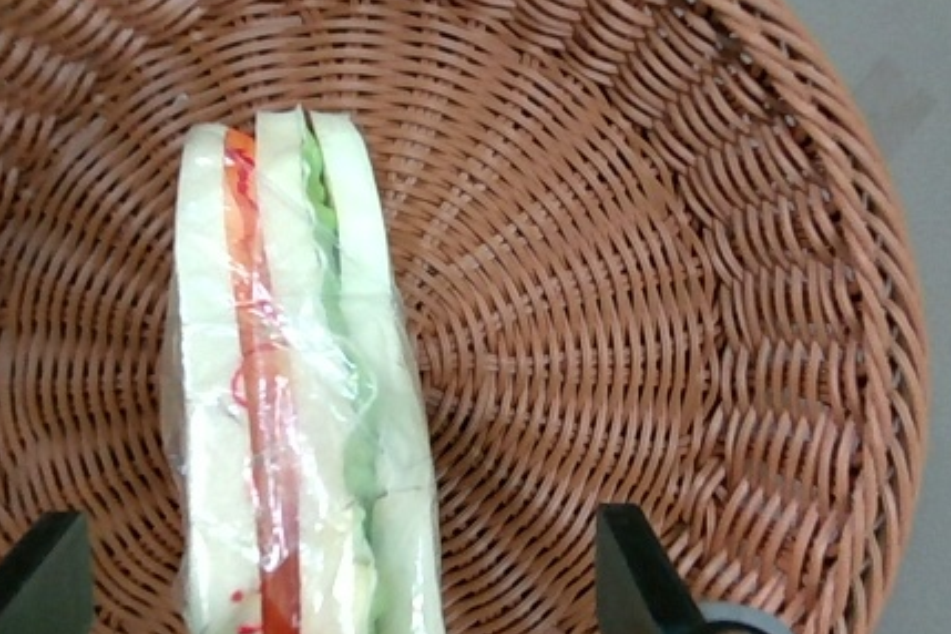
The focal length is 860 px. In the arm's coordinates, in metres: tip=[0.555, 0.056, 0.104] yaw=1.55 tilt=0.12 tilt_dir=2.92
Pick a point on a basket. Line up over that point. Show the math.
Basket: at (661, 216)
Spot straight below the gripper: (338, 475)
Offset right in the picture: about 0.094 m
Offset up in the picture: about 0.043 m
Picture right, in the arm's axes = (cos(yaw), sin(yaw)) = (cos(1.55), sin(1.55)) = (0.021, 1.000)
Picture up, in the arm's axes = (-sin(yaw), cos(yaw)) = (-1.000, 0.021)
Move = offset right * picture right + offset up * picture up = 0.094 * (0.021, 1.000) + 0.043 * (-1.000, 0.021) = (-0.041, 0.095) m
New position = tip + move = (0.555, 0.056) + (-0.041, 0.095) = (0.514, 0.151) m
Length of the move = sqrt((-0.041)^2 + 0.095^2) = 0.103 m
Already lined up (within 0.02 m)? 0.103 >= 0.02, so no
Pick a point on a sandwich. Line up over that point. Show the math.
Sandwich: at (295, 437)
Spot straight below the gripper: (338, 475)
Offset right in the picture: about -0.009 m
Offset up in the picture: about 0.006 m
Picture right, in the arm's axes = (cos(yaw), sin(yaw)) = (cos(1.55), sin(1.55)) = (0.021, 1.000)
Picture up, in the arm's axes = (-sin(yaw), cos(yaw)) = (-1.000, 0.021)
Move = offset right * picture right + offset up * picture up = -0.009 * (0.021, 1.000) + 0.006 * (-1.000, 0.021) = (-0.006, -0.009) m
New position = tip + move = (0.555, 0.056) + (-0.006, -0.009) = (0.549, 0.047) m
Length of the move = sqrt((-0.006)^2 + (-0.009)^2) = 0.011 m
Already lined up (within 0.02 m)? 0.011 < 0.02, so yes
